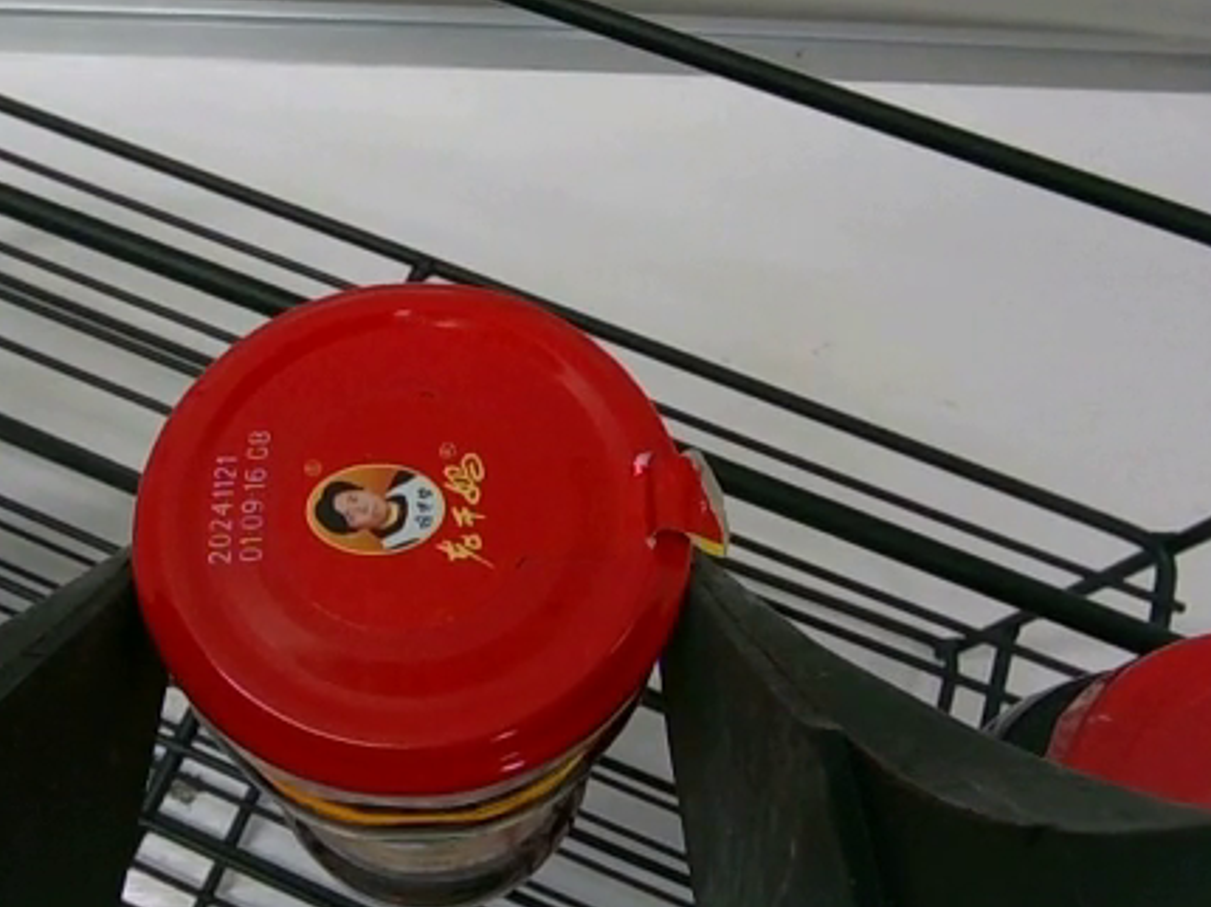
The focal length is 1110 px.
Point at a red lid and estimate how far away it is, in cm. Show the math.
Pixel: (409, 581)
Endpoints: (185, 688), (641, 392)
Size in the image = sqrt((641 - 185)^2 + (688 - 392)^2) = 544 px
True size: about 6.4 cm
Distance from the camera = focal length * true size / size in the image = 1110 * 6.4 / 544 = 13.1 cm
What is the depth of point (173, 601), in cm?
12.5
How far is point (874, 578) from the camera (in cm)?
41.8
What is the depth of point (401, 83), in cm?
50.1
